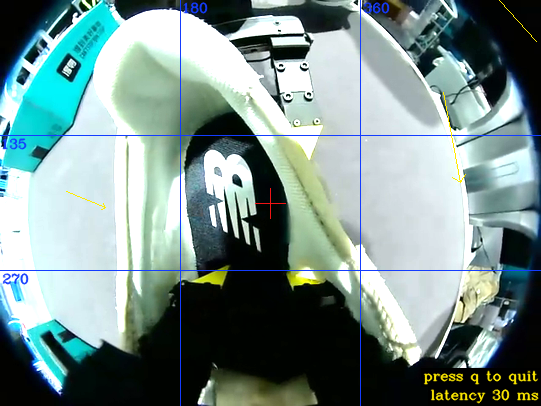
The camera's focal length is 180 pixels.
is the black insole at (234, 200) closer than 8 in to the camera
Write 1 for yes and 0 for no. 1
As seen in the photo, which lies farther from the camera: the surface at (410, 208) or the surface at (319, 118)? the surface at (410, 208)
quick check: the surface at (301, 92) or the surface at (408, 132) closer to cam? the surface at (301, 92)
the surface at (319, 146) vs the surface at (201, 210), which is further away the surface at (319, 146)
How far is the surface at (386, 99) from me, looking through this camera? roughly 6 in
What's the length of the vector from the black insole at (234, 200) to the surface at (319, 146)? roughly 4 in
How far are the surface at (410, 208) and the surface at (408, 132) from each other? roughly 4 in
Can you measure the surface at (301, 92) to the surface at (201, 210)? roughly 4 in
